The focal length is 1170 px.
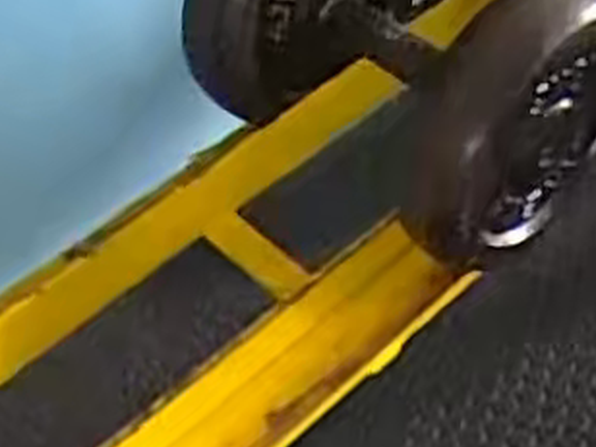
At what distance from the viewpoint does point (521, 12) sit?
2.040 ft

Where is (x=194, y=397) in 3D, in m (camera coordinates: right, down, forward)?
(-0.057, 0.096, 0.654)

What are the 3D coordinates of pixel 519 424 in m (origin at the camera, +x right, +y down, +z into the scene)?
(0.173, 0.157, 0.905)

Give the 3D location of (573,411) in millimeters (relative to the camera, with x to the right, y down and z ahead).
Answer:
(215, 147, 904)

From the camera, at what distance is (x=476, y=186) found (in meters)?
0.654

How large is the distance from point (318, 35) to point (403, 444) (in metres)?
0.346

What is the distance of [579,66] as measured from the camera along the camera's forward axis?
643 millimetres

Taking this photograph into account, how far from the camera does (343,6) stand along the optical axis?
73.0 centimetres

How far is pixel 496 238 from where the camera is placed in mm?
692

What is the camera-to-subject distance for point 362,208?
3.056 feet

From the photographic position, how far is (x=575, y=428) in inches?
35.09

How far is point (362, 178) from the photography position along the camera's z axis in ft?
2.917

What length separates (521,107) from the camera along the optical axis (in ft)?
2.056
